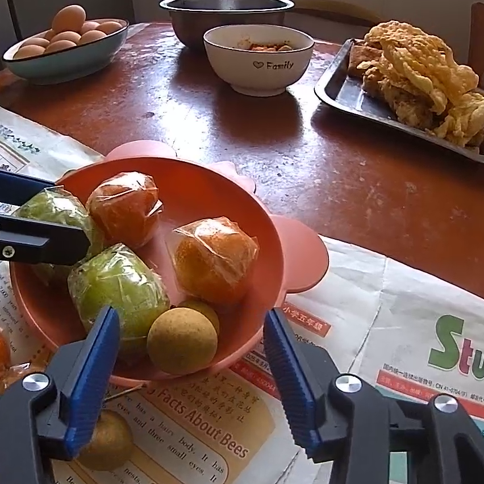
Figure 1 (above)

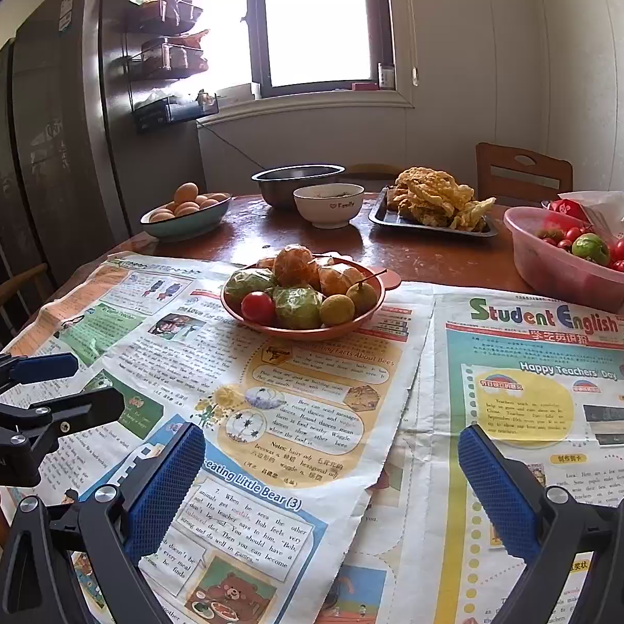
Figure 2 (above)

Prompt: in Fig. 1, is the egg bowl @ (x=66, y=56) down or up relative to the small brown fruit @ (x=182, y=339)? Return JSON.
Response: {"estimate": "up"}

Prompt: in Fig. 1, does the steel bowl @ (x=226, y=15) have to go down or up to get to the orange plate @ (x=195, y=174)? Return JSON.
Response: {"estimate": "down"}

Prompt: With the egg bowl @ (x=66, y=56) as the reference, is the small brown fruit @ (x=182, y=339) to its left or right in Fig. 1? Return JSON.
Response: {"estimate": "right"}

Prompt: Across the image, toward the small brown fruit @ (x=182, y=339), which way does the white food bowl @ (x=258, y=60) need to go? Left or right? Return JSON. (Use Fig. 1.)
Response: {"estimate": "left"}

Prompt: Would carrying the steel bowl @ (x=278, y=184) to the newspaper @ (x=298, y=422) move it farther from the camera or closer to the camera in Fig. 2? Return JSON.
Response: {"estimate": "closer"}

